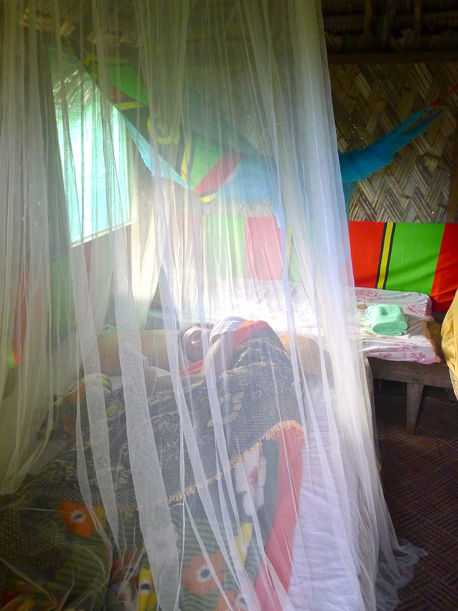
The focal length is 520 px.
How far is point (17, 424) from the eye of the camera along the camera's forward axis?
165 cm

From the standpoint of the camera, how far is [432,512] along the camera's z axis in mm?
2122

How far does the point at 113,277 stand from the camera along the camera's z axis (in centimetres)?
130

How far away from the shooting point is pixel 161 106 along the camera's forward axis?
51.6 inches

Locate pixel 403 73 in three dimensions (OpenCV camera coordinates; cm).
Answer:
(107, -142, 318)

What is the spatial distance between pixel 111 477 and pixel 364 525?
0.76 metres

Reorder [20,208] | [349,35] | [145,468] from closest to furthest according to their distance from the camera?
[145,468] → [20,208] → [349,35]

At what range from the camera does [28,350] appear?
5.50 ft

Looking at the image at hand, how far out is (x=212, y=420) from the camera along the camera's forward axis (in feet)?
4.52

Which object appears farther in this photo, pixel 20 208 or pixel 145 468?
pixel 20 208

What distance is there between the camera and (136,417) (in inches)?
49.4

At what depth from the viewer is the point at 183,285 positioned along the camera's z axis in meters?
1.36

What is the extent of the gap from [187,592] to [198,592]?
28 millimetres

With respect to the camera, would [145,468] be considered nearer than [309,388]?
Yes

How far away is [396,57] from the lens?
2989mm

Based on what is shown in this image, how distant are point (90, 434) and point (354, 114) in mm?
2767

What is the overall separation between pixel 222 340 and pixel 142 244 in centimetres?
35

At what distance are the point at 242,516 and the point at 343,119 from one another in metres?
2.76

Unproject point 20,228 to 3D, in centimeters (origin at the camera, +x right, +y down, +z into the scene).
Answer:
(-62, -23, 154)

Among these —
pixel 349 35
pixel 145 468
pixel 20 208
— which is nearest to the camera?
pixel 145 468

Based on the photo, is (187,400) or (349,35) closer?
(187,400)

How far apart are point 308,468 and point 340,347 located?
0.38m

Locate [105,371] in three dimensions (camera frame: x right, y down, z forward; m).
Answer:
(-0.36, 0.19, 1.50)
